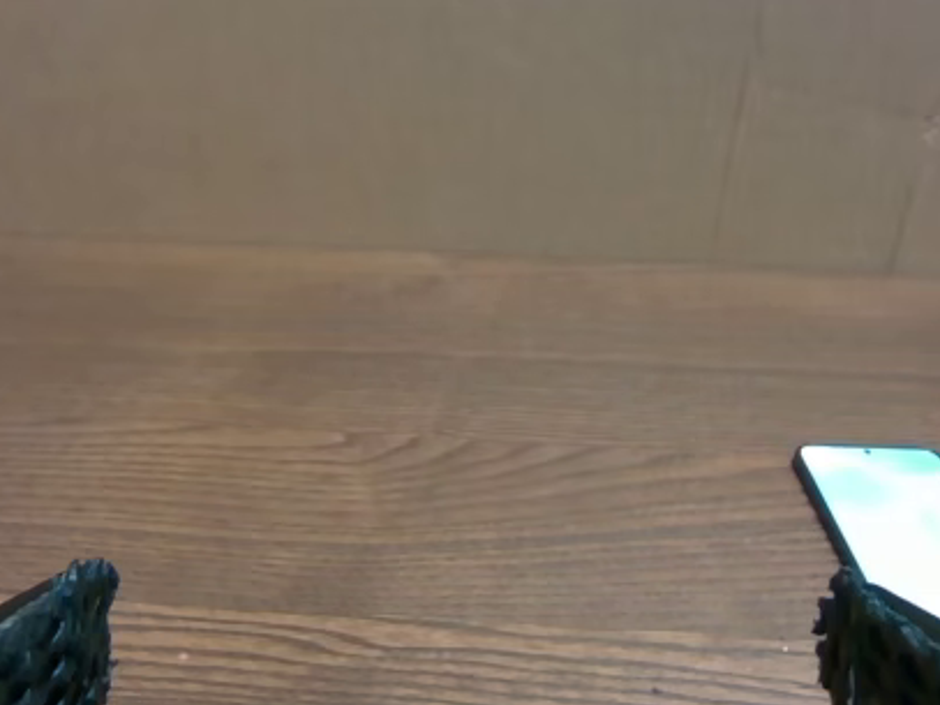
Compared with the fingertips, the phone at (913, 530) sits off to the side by 19.8 centimetres to the right.
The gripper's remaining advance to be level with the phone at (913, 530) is 19.6 centimetres.
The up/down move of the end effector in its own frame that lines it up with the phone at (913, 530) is 15.0 centimetres down.
